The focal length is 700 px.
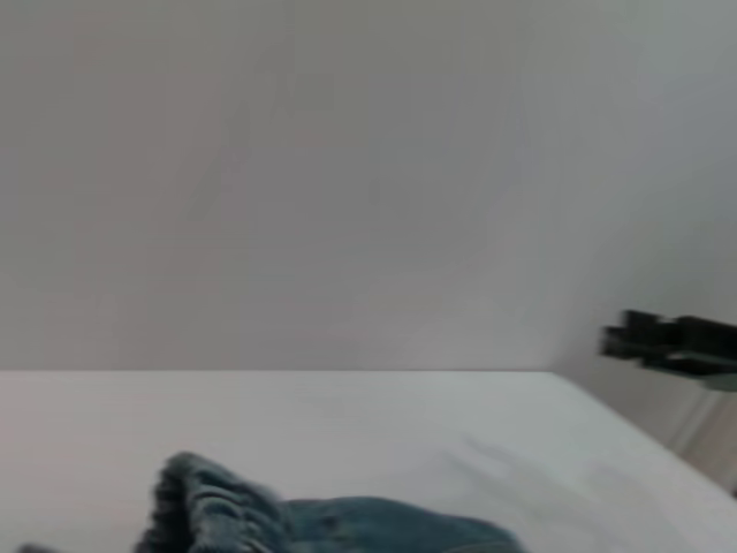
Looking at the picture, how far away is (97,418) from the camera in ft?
1.095

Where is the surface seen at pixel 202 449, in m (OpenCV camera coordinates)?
(-0.078, 0.084, 0.348)

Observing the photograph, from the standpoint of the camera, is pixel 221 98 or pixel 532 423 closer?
pixel 221 98

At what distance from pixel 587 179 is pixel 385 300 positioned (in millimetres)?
209

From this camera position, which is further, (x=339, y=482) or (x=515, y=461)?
(x=515, y=461)

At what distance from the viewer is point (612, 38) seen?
49.7 centimetres

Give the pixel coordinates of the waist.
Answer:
(202, 505)

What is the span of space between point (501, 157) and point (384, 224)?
103 millimetres

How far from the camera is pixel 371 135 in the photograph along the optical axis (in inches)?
15.44

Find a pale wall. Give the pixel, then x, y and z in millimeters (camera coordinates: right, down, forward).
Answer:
(347, 173), at (-8, -60, 398)

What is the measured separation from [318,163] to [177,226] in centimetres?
8.3

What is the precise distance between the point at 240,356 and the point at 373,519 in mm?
138

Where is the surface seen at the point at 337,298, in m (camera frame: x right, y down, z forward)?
(-0.015, 0.013, 0.458)

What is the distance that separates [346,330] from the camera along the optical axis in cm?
48.3

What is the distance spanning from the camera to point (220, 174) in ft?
1.132

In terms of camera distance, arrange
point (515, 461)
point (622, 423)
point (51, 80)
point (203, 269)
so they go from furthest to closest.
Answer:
point (622, 423) → point (515, 461) → point (203, 269) → point (51, 80)

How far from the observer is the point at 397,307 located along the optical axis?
50.6cm

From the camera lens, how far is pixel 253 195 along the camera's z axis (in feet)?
1.198

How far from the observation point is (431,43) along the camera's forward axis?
0.385 meters
